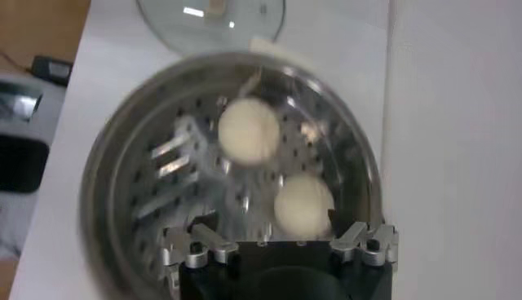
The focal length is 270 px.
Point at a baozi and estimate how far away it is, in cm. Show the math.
Pixel: (303, 204)
Opposite edges: (274, 205), (333, 205)
Apparent size = 333 − 274 = 59 px
Real size ≈ 7.0 cm
Depth = focal length × real size / apparent size = 270 × 7.0 / 59 = 32.0 cm
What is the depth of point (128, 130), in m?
0.277
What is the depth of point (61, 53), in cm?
104.7
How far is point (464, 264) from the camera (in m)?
0.549
